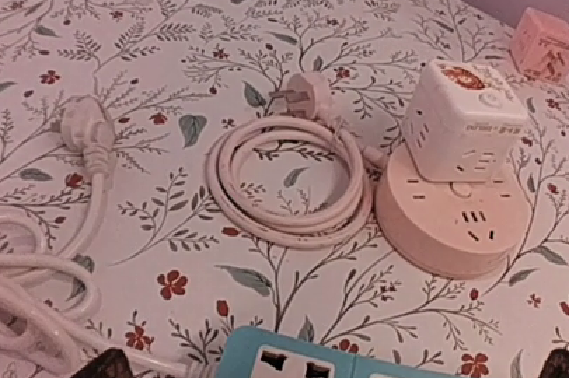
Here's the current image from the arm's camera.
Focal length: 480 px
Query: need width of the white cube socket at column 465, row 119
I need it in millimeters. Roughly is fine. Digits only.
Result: 70
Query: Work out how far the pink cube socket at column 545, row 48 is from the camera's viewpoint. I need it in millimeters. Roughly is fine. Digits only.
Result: 482
